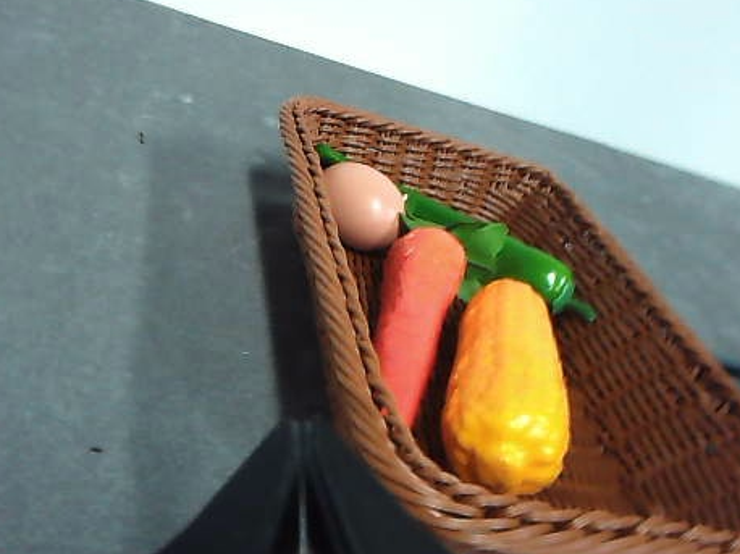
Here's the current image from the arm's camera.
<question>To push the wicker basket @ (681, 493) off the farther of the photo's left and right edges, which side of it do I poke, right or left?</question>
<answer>Right.</answer>
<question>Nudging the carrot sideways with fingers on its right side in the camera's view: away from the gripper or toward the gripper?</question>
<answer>Toward the gripper.</answer>
